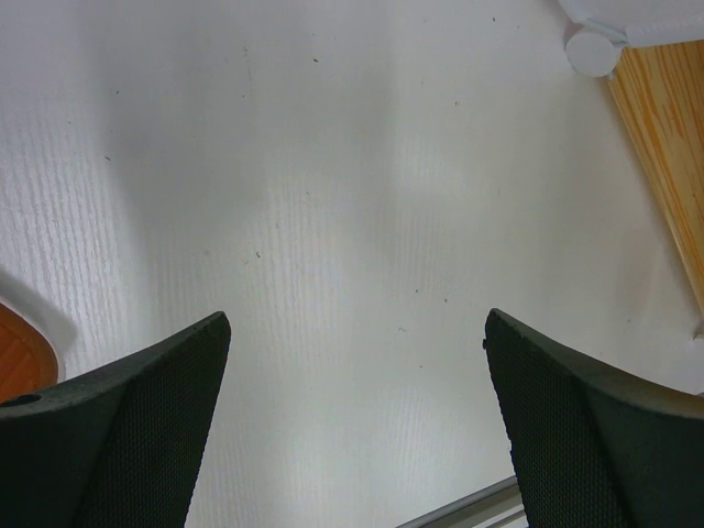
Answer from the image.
From where the picture was taken, the spot at x=81, y=218 is about 20.4cm away.
The spot at x=318, y=224 appears at a camera distance of 25.9cm.
The distance from the spot at x=262, y=481 to the spot at x=573, y=476 is 25.8cm.
